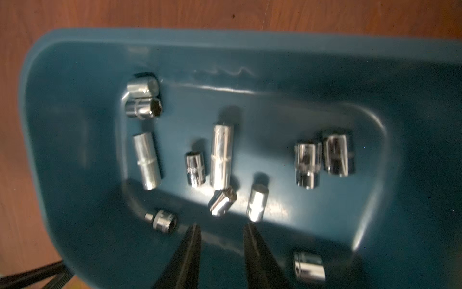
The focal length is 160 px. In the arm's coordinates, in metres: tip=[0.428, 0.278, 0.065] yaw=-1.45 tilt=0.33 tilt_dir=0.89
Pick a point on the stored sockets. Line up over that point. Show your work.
Stored sockets: at (221, 155)
Spot straight below the gripper: (238, 194)
Gap right in the image ≈ -0.013 m
Gap up in the image ≈ 0.034 m
Image right, in the arm's axes = (cos(yaw), sin(yaw)) = (cos(-1.45), sin(-1.45)) = (0.121, -0.993)
Image up, in the arm's axes = (-sin(yaw), cos(yaw)) = (0.993, 0.121)
Move = gap right * image right + gap up * image up = -0.013 * (0.121, -0.993) + 0.034 * (0.993, 0.121) = (0.032, 0.017) m
New position = tip + move = (0.428, 0.278) + (0.032, 0.017) = (0.460, 0.295) m
Length of the move = sqrt(0.032^2 + 0.017^2) = 0.036 m
Already lined up (within 0.02 m)? 0.036 >= 0.02, so no
